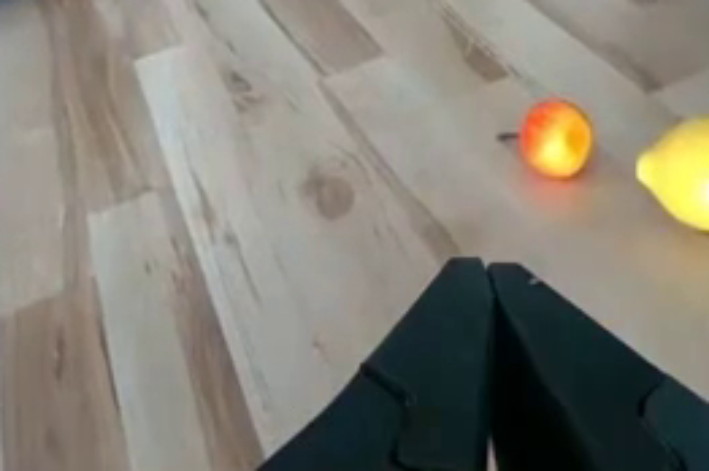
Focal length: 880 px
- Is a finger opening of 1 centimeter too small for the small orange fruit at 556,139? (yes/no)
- Yes
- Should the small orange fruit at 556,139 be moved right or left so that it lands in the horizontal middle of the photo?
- Left
